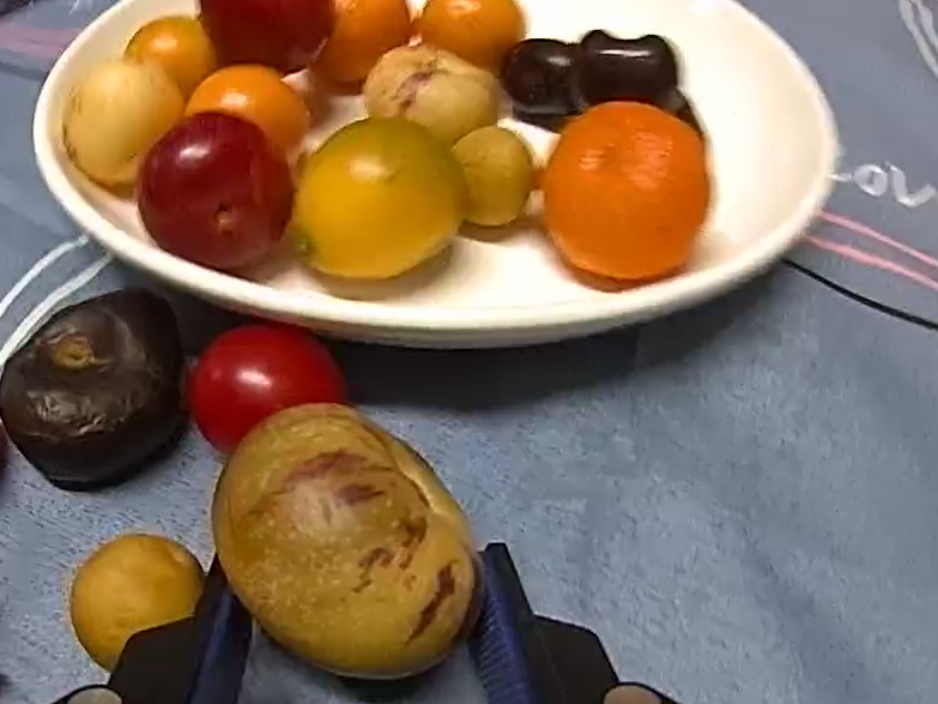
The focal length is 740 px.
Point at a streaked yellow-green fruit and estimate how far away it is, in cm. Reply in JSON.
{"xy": [346, 547], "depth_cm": 9.3}
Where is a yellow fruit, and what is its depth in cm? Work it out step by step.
Location: (379, 194)
Endpoints: (297, 188), (461, 211)
Size in pixels = √((461 - 297)² + (211 - 188)²) = 166 px
Actual size ≈ 3.8 cm
Depth = focal length · actual size / size in pixels = 740 · 3.8 / 166 = 16.9 cm
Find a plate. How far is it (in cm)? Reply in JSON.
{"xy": [758, 97], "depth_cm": 21.2}
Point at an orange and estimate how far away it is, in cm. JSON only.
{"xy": [625, 179], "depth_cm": 15.7}
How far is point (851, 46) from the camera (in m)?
0.275
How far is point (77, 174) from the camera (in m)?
0.188
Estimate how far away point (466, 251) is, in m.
0.190
